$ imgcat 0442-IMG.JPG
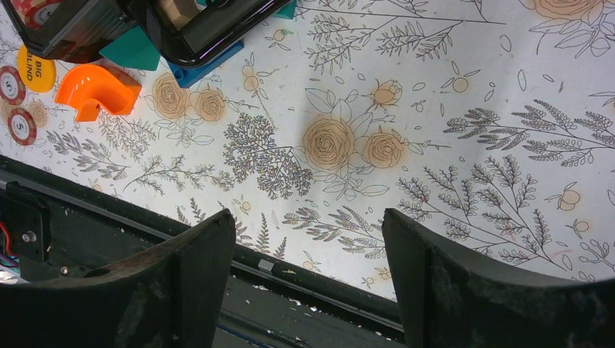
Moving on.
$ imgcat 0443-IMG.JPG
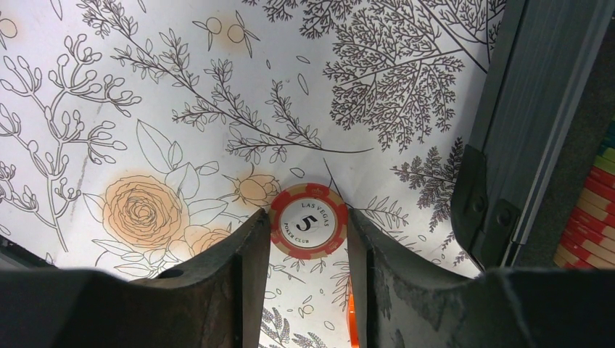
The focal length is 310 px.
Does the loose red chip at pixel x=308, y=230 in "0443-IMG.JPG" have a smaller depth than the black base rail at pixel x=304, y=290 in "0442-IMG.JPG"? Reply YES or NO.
YES.

